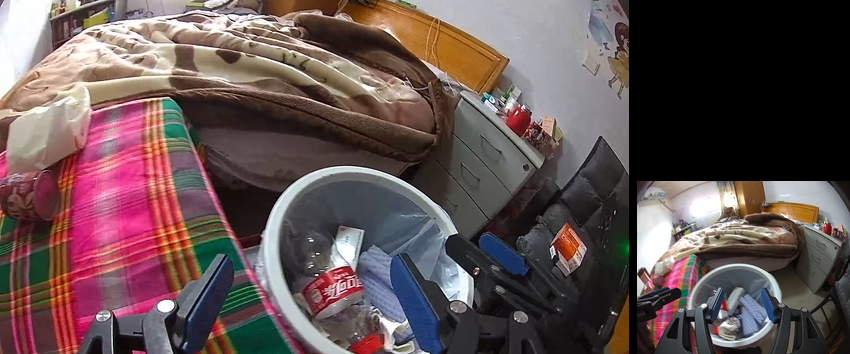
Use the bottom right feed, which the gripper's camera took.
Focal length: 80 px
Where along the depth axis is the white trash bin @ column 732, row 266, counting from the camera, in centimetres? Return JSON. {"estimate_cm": 27.2}
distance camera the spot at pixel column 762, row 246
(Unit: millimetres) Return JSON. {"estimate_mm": 497}
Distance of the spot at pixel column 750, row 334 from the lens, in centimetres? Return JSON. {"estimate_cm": 16.3}
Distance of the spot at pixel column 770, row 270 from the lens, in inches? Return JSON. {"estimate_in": 24.3}
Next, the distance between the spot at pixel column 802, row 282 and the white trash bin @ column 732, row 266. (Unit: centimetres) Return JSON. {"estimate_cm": 84.3}
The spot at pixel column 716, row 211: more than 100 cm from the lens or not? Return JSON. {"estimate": true}
